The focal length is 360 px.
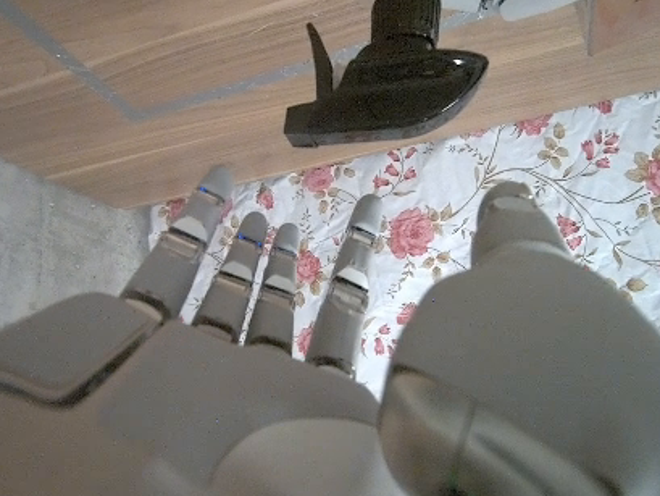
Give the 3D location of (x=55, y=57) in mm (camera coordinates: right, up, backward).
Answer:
(-273, 174, -344)

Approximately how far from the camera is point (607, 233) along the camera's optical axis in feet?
1.98

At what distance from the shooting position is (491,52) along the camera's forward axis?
458 mm

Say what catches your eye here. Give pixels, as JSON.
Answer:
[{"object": "pump", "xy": [386, 79]}]

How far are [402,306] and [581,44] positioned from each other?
0.40 metres

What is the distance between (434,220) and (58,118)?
1.868 feet

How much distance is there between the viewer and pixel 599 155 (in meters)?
0.62

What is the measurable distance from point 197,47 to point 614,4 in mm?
352

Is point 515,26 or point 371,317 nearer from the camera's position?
point 515,26

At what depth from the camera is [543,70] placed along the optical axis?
1.678 feet

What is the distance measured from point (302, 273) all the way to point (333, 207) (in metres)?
0.13

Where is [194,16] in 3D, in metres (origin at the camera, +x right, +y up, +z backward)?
(-0.128, 0.198, -0.335)

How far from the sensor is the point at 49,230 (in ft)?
1.80

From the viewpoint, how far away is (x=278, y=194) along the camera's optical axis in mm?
694

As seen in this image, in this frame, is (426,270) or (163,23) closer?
(163,23)

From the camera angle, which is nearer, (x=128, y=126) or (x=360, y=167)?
(x=128, y=126)

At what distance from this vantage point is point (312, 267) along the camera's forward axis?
665 mm

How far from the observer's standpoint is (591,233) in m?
0.61
